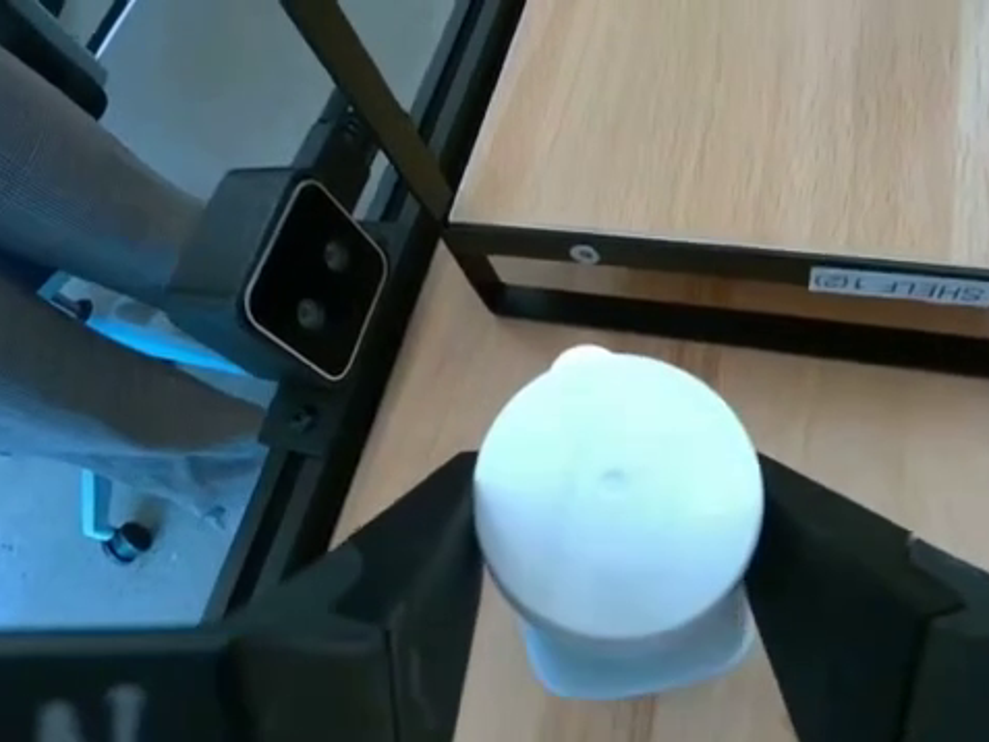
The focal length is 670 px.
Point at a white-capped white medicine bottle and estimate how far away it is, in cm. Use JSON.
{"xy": [616, 498], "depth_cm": 8.5}
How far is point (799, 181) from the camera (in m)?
0.146
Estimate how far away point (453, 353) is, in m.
0.202
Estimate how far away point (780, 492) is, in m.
0.089
